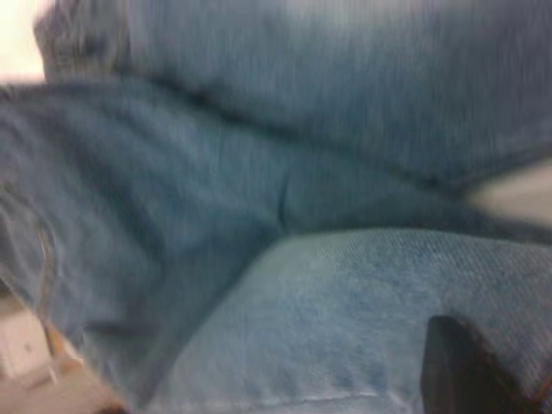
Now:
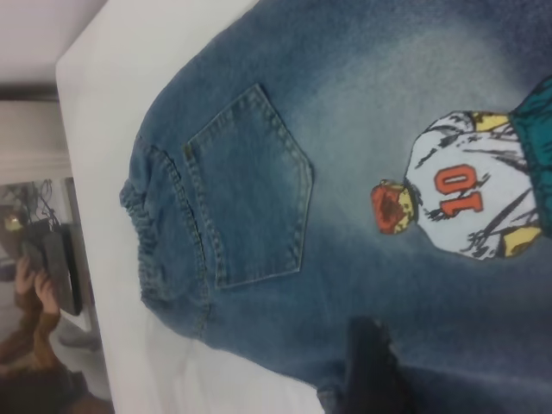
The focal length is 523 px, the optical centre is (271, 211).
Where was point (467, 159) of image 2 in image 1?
out of view
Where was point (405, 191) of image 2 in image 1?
out of view
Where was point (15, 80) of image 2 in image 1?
out of view
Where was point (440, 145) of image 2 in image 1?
out of view
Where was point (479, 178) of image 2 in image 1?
out of view
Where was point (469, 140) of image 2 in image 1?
out of view
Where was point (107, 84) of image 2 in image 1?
out of view
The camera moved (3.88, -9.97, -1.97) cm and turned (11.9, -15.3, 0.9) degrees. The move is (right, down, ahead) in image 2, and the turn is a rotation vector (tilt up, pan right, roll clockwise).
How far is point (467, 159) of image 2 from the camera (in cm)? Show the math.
Match in image 1: out of view, so can't triangulate
Estimated depth ≈ 20.5 cm
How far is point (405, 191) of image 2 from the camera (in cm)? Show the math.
Match in image 1: out of view, so can't triangulate
Estimated depth ≈ 23.2 cm
